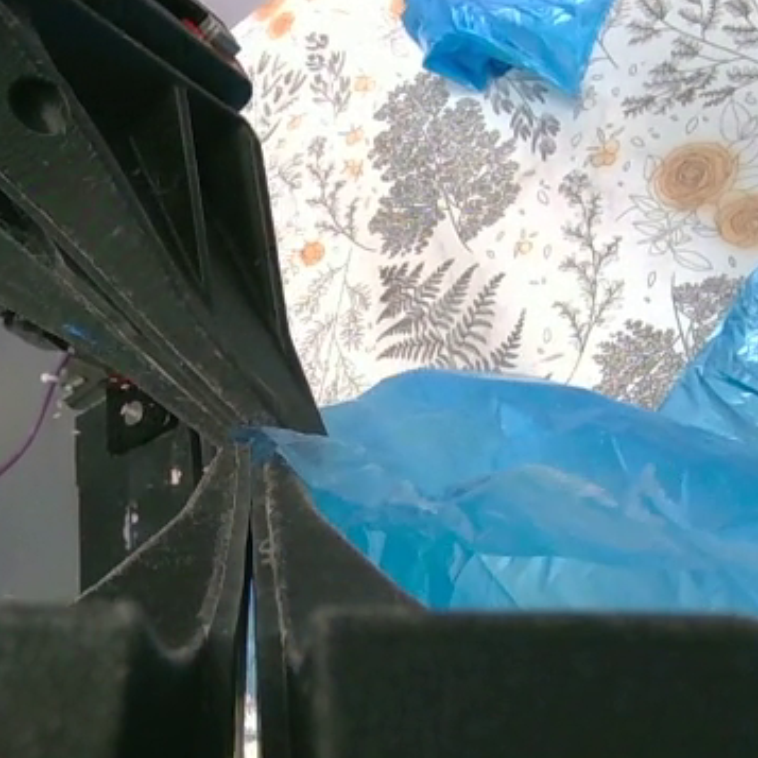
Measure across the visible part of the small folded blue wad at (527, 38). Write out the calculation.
Physical span ≈ 12.3 cm
Edges: (412, 37), (595, 39)
Span in pixels = √((595 - 412)² + (39 - 37)²) = 183 px
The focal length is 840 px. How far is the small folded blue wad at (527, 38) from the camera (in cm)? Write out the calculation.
Depth = focal length · physical span / span in pixels = 840 · 12.3 / 183 = 56.5 cm
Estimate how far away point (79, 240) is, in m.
0.140
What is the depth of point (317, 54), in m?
0.672
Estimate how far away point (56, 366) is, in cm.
75.3
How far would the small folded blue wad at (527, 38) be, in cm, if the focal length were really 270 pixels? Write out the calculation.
Depth = focal length · physical span / span in pixels = 270 · 12.3 / 183 = 18.1 cm
